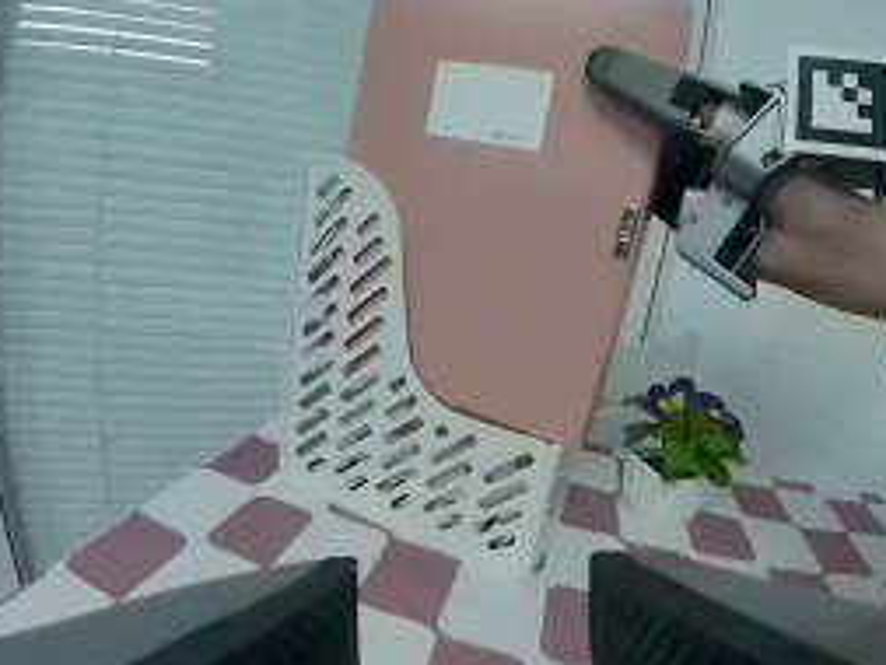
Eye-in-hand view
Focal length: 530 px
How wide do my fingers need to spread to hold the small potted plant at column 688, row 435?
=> 107mm
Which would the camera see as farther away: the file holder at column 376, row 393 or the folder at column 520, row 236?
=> The file holder
